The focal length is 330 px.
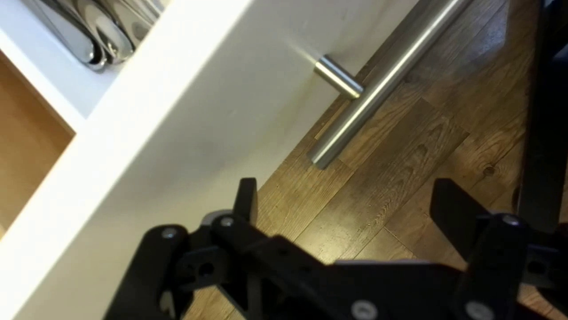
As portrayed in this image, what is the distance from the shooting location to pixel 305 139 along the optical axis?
3.108ft

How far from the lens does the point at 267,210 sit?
966mm

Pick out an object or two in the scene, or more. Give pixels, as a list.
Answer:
- bar handle (386,84)

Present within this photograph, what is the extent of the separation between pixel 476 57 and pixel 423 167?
310 mm

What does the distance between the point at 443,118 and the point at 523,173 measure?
22.0 centimetres

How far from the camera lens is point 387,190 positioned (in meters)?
0.88

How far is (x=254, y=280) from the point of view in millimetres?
95

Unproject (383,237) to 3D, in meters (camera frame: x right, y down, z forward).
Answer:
(0.261, 0.205, 0.876)

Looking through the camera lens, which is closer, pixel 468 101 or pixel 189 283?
pixel 189 283

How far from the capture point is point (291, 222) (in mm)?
945

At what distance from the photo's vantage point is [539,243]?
4.44 inches

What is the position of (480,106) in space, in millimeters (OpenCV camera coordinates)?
(493, -139, 828)

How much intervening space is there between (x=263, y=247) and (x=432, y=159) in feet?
2.80

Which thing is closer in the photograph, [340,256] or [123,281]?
[123,281]

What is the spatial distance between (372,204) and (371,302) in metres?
0.85

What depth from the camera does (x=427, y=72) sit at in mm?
865

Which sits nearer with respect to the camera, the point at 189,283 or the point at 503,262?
the point at 503,262

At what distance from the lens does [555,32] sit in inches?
28.95
